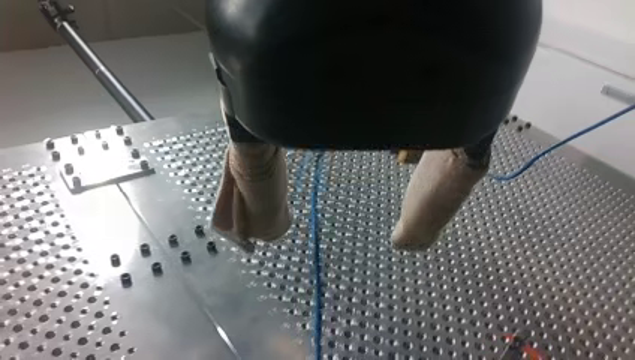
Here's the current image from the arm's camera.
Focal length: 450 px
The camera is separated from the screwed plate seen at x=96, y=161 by 0.58 meters.
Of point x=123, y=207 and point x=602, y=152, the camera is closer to point x=123, y=207.
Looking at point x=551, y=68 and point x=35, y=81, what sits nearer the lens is point x=551, y=68.
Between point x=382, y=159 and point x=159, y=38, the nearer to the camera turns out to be point x=382, y=159.
